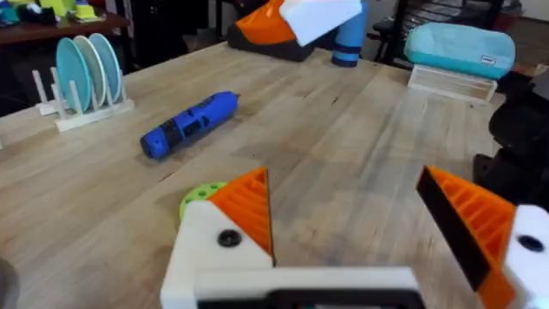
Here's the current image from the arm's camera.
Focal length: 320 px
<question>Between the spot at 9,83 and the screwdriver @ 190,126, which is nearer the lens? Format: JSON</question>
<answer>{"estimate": "screwdriver @ 190,126"}</answer>
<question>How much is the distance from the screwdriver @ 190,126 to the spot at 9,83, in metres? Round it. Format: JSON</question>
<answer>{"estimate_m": 1.26}</answer>
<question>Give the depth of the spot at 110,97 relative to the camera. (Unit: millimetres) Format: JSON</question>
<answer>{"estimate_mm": 534}</answer>
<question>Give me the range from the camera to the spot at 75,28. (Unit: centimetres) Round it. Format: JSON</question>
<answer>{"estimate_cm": 126}</answer>
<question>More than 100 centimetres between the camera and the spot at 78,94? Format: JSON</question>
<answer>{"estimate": false}</answer>
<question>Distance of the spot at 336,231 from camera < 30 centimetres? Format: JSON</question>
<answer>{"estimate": false}</answer>
